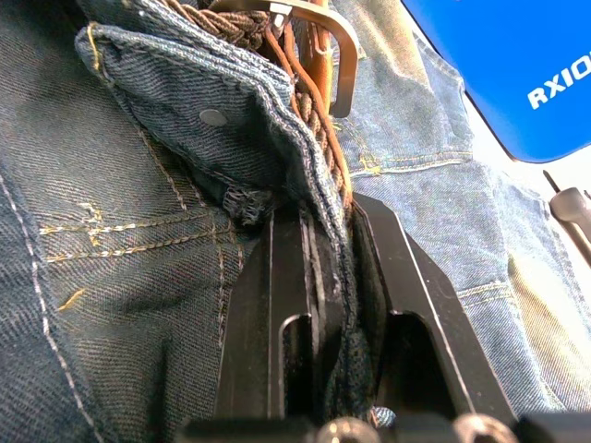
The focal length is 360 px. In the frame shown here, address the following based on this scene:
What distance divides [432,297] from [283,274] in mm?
25

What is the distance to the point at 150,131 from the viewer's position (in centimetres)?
9.8

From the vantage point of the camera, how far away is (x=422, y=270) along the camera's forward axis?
2.54 inches

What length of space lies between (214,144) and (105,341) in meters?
0.050

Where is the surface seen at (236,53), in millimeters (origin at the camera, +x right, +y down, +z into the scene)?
(-11, -31, 71)

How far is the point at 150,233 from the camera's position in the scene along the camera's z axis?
0.311ft

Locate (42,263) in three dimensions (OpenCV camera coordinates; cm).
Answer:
(-5.3, 1.0, 7.7)

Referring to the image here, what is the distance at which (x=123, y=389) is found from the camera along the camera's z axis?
76 millimetres

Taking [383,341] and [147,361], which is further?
[147,361]

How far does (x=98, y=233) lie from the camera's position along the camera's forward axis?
3.44 inches

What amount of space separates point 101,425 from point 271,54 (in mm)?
88

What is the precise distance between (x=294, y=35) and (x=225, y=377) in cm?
8.3

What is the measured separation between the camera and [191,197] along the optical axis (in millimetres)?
106

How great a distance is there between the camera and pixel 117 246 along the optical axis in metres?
0.089

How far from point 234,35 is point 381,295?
0.067 metres

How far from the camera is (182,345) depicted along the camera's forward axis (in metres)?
0.087

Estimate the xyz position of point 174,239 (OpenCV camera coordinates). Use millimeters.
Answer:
(-32, 6, 97)

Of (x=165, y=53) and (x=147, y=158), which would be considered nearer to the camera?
(x=165, y=53)

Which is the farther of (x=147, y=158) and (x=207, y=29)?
(x=147, y=158)

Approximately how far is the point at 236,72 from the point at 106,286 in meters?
0.055

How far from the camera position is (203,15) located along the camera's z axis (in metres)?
0.081
